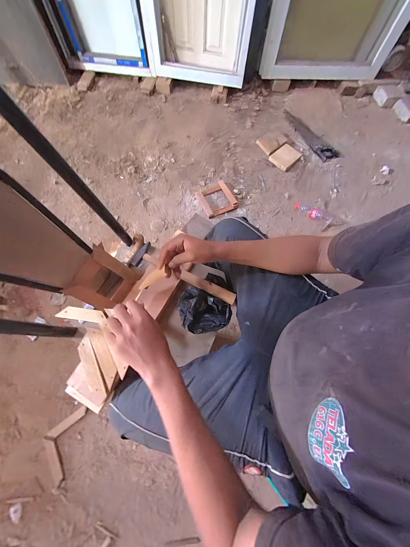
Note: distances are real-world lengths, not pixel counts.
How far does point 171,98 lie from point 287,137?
108.8 centimetres

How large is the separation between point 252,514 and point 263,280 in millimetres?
379

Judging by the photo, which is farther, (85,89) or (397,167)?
(85,89)

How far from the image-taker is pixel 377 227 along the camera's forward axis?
31.8cm

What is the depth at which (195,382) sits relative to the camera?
1.428 feet

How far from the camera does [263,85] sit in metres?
1.57

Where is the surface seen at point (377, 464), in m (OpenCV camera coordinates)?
(0.145, 0.160, 0.159)

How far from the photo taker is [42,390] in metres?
0.85

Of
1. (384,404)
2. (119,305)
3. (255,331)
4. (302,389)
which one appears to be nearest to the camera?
(384,404)

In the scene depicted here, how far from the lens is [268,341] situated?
0.43m

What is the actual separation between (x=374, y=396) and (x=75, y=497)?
3.882 ft

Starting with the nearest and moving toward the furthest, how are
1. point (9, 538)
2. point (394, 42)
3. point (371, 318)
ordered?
point (371, 318)
point (9, 538)
point (394, 42)

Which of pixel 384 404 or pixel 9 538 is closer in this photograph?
pixel 384 404

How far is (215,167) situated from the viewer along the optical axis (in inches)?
54.90

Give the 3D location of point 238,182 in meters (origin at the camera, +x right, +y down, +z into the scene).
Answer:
(0.237, -0.646, 1.343)

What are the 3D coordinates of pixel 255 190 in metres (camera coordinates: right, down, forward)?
(0.340, -0.564, 1.287)

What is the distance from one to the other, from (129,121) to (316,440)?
7.301 ft

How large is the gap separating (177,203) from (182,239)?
96.7 centimetres

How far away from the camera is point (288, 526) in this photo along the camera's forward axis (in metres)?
0.20

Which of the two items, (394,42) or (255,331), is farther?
(394,42)

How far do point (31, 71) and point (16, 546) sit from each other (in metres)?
2.99

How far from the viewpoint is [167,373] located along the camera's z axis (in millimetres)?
314

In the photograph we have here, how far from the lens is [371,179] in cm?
127.4
